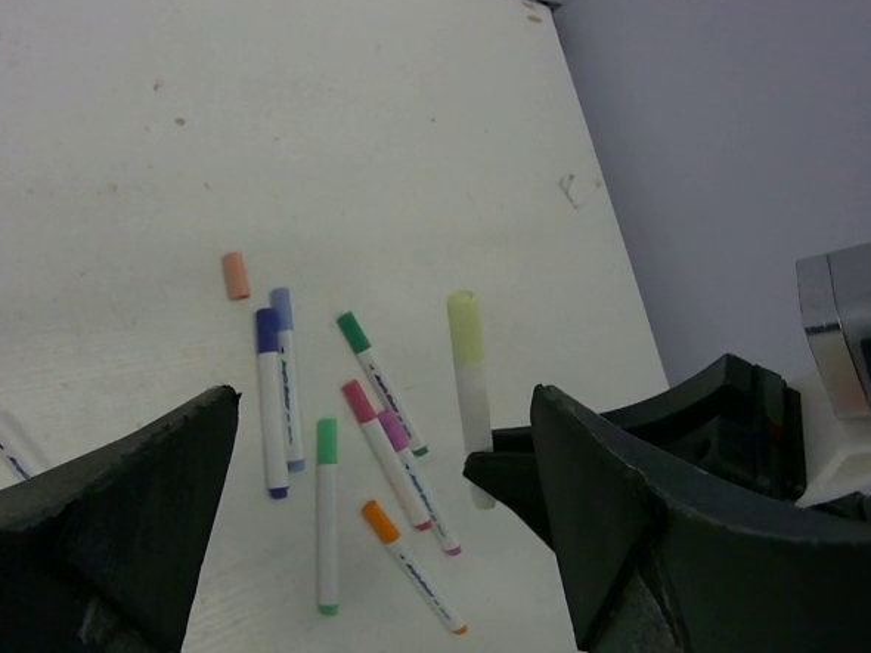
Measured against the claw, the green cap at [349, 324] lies left.
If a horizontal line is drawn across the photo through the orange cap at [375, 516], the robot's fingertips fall above it.
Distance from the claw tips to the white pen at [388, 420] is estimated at 0.286 metres.
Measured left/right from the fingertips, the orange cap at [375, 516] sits 0.024 metres to the left.
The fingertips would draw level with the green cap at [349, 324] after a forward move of 0.193 metres.
